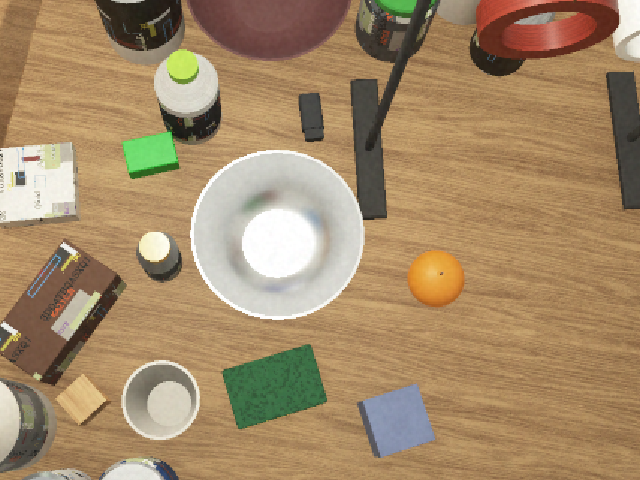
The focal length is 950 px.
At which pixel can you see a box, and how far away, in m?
(36, 184), 1.003 m

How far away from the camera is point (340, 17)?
104.9 centimetres

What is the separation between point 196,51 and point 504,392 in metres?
0.51

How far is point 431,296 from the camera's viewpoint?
0.99 meters

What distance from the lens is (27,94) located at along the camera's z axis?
1.05 metres

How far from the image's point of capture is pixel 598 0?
0.73 meters

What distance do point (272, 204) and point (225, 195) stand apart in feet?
0.19

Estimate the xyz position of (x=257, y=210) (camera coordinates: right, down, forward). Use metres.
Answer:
(-0.067, -0.032, 1.036)

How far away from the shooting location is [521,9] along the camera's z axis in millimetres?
728

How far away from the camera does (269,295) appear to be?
100.9 centimetres

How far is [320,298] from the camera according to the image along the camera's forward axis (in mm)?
985

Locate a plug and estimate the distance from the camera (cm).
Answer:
(311,117), 104.9 cm

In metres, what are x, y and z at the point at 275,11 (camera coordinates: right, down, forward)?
(-0.050, -0.262, 1.087)

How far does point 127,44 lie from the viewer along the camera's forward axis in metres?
1.01
